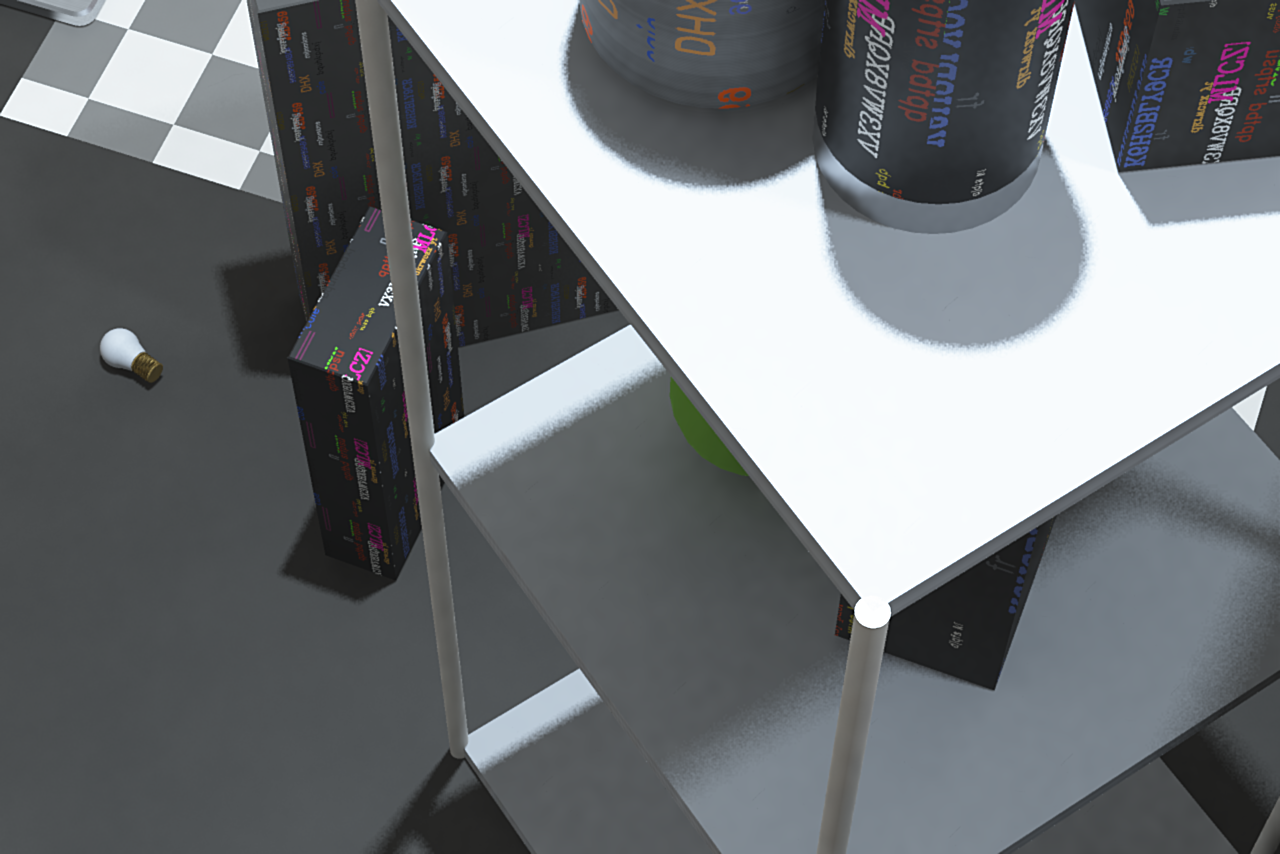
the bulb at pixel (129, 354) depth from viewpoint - 1.46 meters
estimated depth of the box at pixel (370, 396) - 1.26 meters
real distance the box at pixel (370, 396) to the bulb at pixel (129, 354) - 0.25 meters
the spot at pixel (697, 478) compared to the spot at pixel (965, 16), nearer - The spot at pixel (965, 16)
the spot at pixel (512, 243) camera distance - 1.41 meters
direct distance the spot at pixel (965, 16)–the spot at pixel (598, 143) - 0.14 meters
